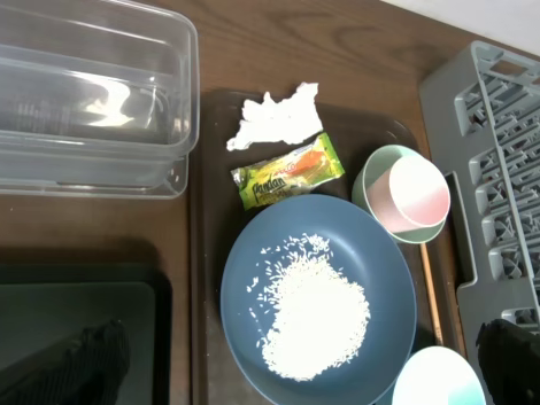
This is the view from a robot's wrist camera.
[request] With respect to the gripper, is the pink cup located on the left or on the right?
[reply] right
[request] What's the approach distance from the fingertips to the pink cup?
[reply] 278 mm
